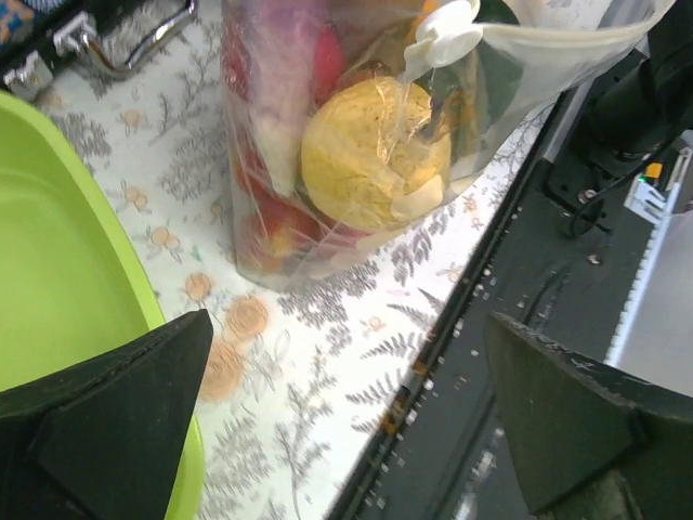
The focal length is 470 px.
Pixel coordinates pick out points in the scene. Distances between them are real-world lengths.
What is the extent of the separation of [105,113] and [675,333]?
0.483m

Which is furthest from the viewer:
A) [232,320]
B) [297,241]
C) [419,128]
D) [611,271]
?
[611,271]

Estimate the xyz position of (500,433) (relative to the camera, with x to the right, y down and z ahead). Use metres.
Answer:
(0.111, 0.124, 0.329)

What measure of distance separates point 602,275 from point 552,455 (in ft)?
1.083

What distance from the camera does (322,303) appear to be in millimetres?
332

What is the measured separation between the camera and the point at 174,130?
0.346m

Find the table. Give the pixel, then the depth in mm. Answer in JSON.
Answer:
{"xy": [302, 325], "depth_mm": 325}

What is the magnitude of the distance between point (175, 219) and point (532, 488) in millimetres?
286

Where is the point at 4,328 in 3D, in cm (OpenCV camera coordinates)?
(-21.0, 4.2, 28.6)

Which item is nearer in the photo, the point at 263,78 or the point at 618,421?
the point at 618,421

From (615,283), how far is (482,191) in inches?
5.30

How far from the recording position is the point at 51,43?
1.013 feet

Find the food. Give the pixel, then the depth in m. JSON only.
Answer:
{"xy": [366, 152], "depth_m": 0.192}

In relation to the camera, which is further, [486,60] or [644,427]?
[486,60]

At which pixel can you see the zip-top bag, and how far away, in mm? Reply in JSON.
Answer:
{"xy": [562, 49], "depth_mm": 136}

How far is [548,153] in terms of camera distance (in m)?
0.403

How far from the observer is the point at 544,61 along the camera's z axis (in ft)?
0.462

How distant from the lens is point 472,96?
162 millimetres

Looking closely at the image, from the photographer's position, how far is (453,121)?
0.581ft

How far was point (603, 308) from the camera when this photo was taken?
0.373 metres
